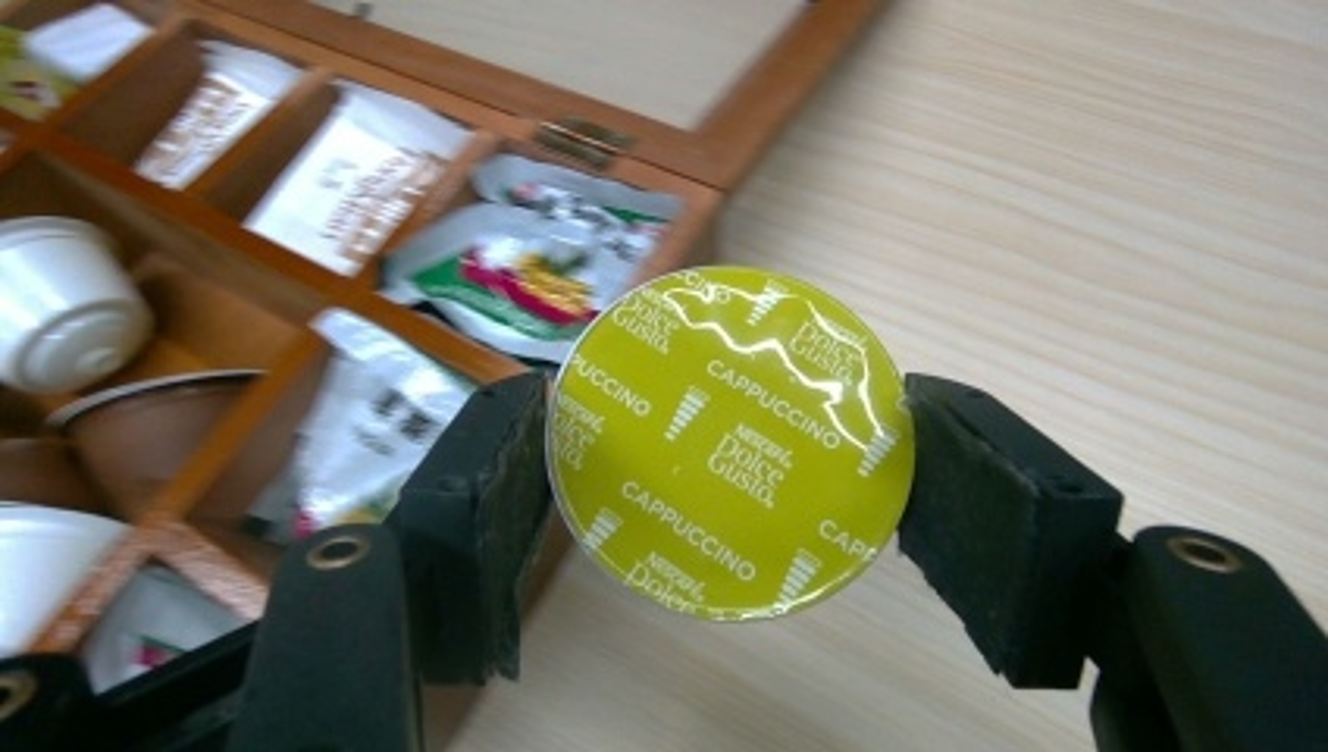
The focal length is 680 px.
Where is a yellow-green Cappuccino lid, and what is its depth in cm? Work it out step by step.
Position in the image: (731, 424)
Opposite edges: (549, 443), (913, 443)
Size in the image = 913 − 549 = 364 px
Physical size ≈ 4.6 cm
Depth = focal length × physical size ÷ size in the image = 680 × 4.6 ÷ 364 = 8.6 cm
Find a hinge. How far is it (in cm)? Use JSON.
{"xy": [587, 142], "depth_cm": 18.0}
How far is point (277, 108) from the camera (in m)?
0.195
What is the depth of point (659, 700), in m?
0.166
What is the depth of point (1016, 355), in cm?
20.0
